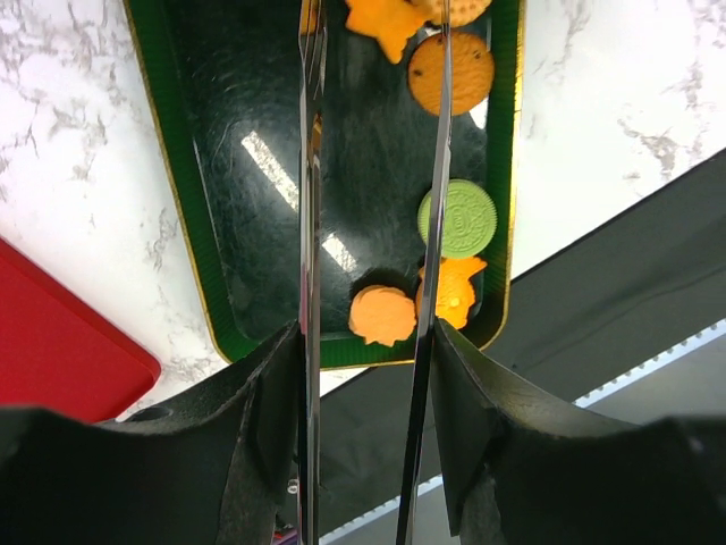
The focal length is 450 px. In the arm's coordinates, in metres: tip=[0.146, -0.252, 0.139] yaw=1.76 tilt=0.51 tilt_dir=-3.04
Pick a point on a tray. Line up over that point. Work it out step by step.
Tray: pixel (220, 59)
Going straight down, the gripper lands at: (356, 227)
Error right in the picture ≈ -0.068 m
Error up in the picture ≈ 0.092 m
Picture right, in the arm's axes = (cos(yaw), sin(yaw)) = (cos(1.76), sin(1.76)) = (-0.188, 0.982)
Picture up, in the arm's axes = (-sin(yaw), cos(yaw)) = (-0.982, -0.188)
Move = error right · picture right + error up · picture up = -0.068 · (-0.188, 0.982) + 0.092 · (-0.982, -0.188) = (-0.078, -0.084) m
Target = tip + move = (0.146, -0.252) + (-0.078, -0.084) = (0.068, -0.336) m
Distance to move = √((-0.078)² + (-0.084)²) = 0.115 m
Lined up before moving (within 0.02 m)? 0.115 ≥ 0.02, so no
